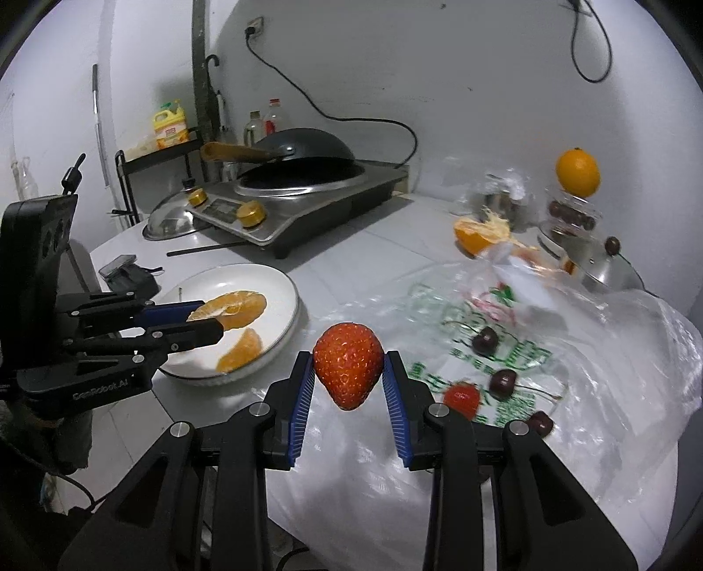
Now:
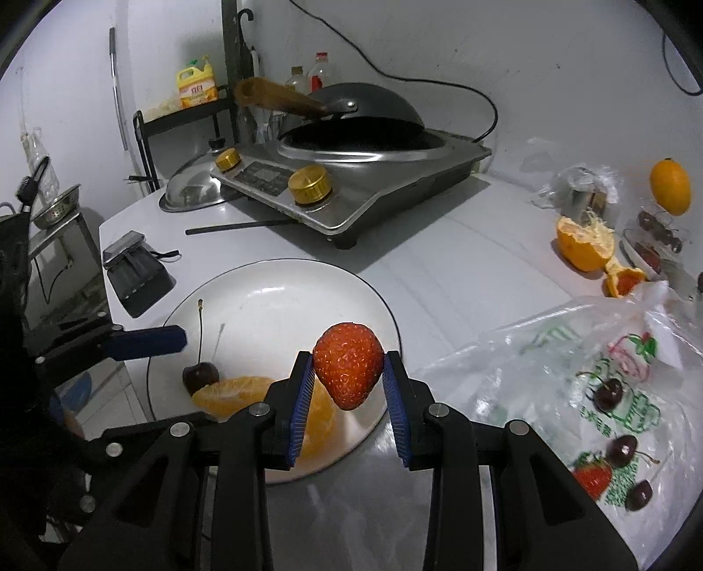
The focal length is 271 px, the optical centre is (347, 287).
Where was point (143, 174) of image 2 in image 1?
[124, 208]
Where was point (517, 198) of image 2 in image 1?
[436, 210]
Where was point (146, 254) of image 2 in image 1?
[138, 269]
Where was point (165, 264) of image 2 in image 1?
[153, 276]
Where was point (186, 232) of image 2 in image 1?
[167, 254]
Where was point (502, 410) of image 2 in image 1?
hidden
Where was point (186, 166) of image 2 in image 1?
[163, 202]
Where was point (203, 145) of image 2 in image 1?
[176, 183]
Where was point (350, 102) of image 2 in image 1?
[289, 147]
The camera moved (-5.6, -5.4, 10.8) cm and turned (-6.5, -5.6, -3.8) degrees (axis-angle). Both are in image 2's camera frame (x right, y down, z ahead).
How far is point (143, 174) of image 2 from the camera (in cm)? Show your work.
In image 1: (124, 208)
Lens distortion: too large to triangulate
Estimated depth ≈ 93.9 cm
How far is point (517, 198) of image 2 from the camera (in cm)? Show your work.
In image 1: (436, 210)
Lens distortion: too large to triangulate
Estimated depth ≈ 42.9 cm
